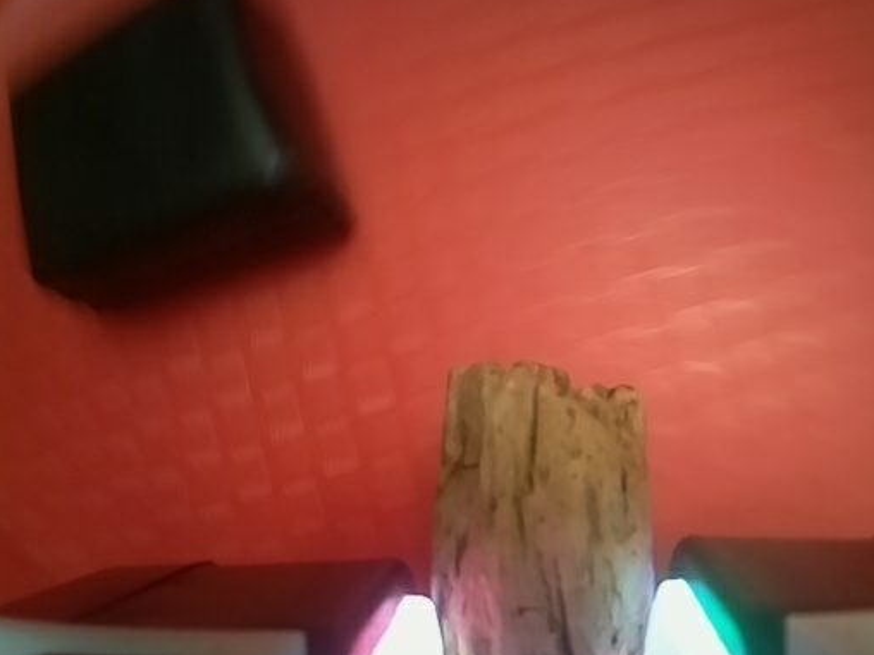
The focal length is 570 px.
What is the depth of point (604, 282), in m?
0.090
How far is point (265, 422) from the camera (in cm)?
9.2
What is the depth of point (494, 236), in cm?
9.2
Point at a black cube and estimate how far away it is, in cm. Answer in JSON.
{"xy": [171, 134], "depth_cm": 7.9}
